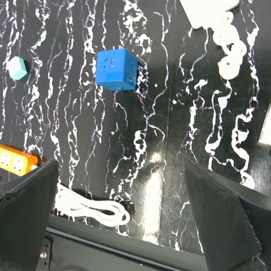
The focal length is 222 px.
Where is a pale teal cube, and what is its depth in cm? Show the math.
Pixel: (17, 67)
Edges: (13, 57), (20, 78)
Apparent span = sqrt((20 - 13)^2 + (78 - 57)^2) = 22 px
Real span: about 5.6 cm
Distance = focal length * real span / apparent span = 222 * 5.6 / 22 = 56.5 cm
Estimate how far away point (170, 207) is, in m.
0.387
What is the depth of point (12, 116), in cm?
59.9
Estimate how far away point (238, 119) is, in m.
0.347
